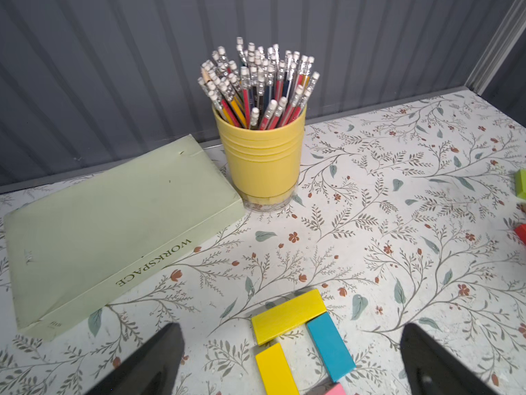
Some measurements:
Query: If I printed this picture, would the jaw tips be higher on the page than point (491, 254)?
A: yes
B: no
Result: B: no
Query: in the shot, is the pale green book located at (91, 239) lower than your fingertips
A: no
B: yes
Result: A: no
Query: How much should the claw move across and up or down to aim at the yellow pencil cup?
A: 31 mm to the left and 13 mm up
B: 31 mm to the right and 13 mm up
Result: A: 31 mm to the left and 13 mm up
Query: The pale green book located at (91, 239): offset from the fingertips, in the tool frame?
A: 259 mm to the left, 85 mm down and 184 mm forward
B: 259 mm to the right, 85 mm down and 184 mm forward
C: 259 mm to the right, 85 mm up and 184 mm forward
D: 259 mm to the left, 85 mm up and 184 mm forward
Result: A: 259 mm to the left, 85 mm down and 184 mm forward
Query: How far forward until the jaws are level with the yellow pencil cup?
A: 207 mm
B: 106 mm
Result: A: 207 mm
